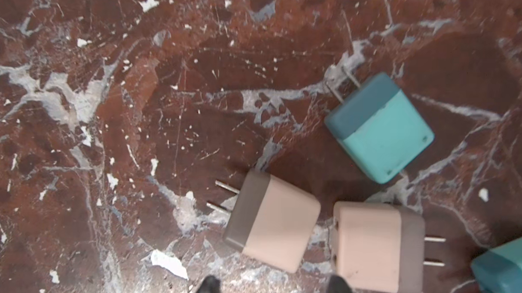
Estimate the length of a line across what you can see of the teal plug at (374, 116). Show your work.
Actual size ≈ 4.3 cm
Endpoints: (341, 145), (404, 93)
Size in pixels = √((404 − 341)² + (145 − 93)²) = 82 px
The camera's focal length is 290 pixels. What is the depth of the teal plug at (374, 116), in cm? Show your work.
Depth = focal length × actual size ÷ size in pixels = 290 × 4.3 ÷ 82 = 15.2 cm
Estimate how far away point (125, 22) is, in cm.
19.2
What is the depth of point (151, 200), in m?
0.187
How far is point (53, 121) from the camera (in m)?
0.190
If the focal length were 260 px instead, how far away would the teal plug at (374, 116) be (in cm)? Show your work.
Depth = focal length × actual size ÷ size in pixels = 260 × 4.3 ÷ 82 = 13.6 cm
